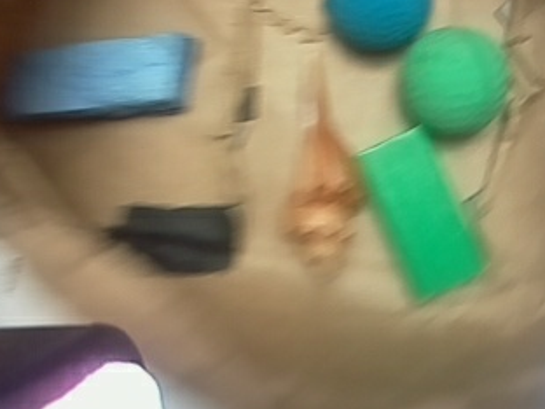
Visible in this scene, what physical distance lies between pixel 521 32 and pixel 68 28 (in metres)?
0.186

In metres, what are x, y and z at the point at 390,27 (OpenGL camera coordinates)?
(0.043, 0.066, -0.209)

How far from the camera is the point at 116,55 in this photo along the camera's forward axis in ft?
0.752

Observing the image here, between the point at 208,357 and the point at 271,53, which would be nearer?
the point at 208,357

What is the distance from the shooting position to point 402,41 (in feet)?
0.705

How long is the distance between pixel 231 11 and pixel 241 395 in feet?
0.539

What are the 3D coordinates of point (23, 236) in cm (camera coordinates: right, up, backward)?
(-4.9, -0.6, -11.9)

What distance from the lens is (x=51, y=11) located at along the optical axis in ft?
0.774

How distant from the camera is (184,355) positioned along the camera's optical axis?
12.0cm

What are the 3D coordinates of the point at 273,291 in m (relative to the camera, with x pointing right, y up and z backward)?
(0.000, -0.034, -0.229)

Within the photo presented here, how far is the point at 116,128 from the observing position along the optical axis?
239 mm

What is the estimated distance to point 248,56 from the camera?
234 mm

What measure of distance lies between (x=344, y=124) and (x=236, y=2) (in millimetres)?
68

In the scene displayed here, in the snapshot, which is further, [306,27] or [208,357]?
[306,27]

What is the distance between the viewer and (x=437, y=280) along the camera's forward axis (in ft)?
0.714

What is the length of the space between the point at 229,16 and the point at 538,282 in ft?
0.547

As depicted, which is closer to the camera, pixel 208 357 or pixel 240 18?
pixel 208 357

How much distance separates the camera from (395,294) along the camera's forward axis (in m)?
0.225

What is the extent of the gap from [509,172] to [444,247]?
45mm

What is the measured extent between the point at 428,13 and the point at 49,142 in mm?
159

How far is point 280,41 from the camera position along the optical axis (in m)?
0.234
